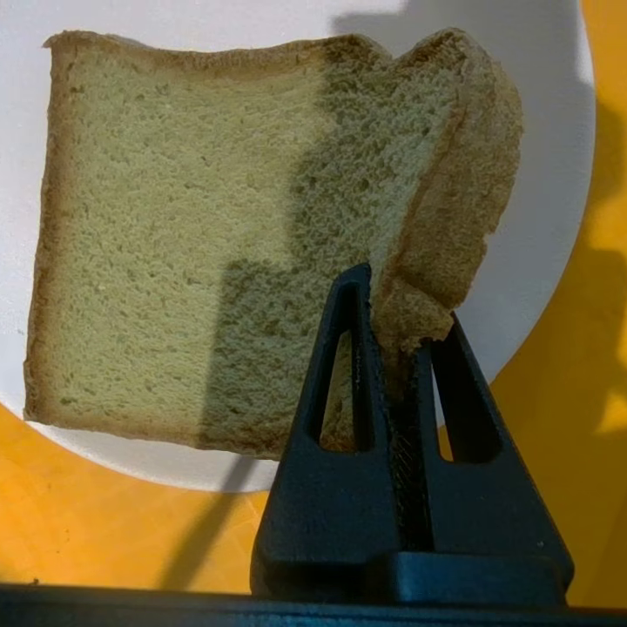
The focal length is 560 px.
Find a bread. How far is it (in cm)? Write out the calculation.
Position in the image: (256, 168)
Edge pixels: (258, 455), (286, 43)
Span in the image = √((286 − 258)² + (455 − 43)²) = 413 px
Actual span ≈ 9.9 cm
Distance = focal length × actual span / span in the image = 560 × 9.9 / 413 = 13.4 cm
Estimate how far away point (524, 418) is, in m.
0.176
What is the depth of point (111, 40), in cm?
13.7
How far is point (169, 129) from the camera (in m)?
0.136
